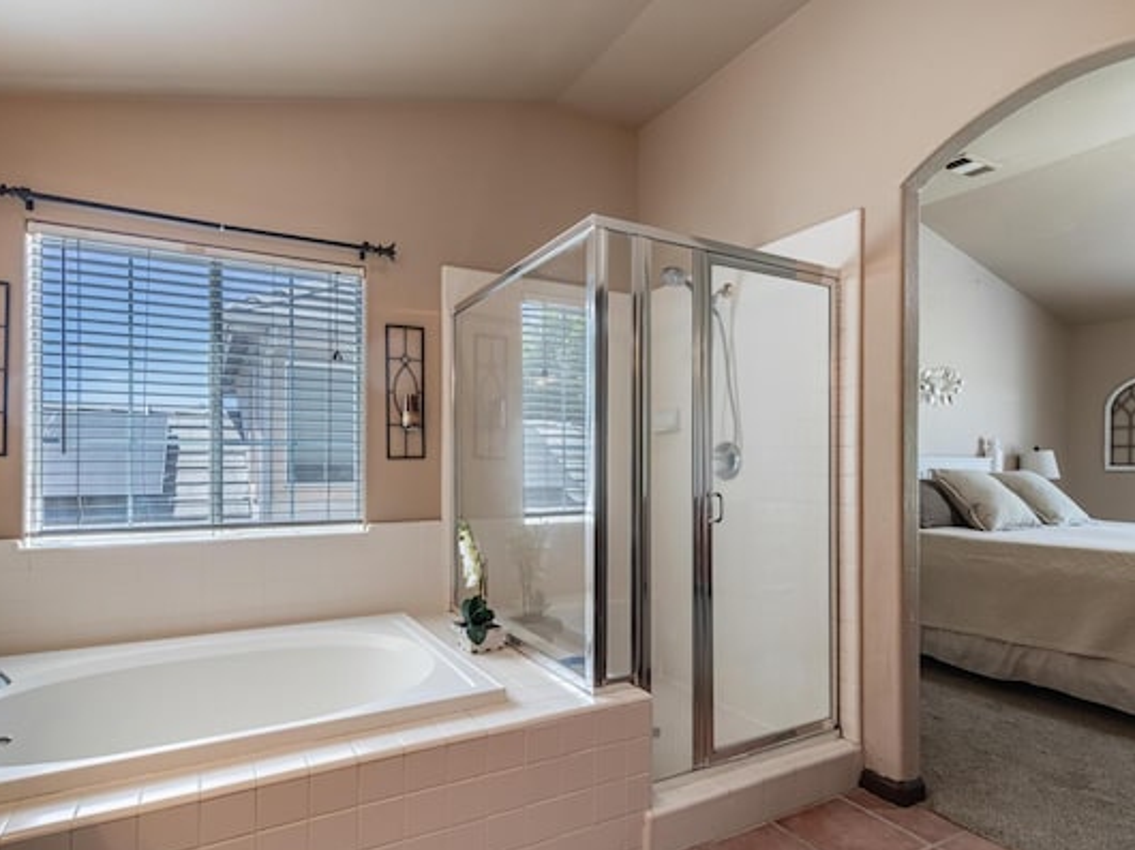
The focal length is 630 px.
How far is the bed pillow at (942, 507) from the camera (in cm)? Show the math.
Edge pixels: (927, 479), (927, 529)
Real size ≈ 30.1 cm
Size in pixels = 529 - 479 = 50 px
Depth = focal length × real size / size in pixels = 630 × 30.1 / 50 = 379.3 cm
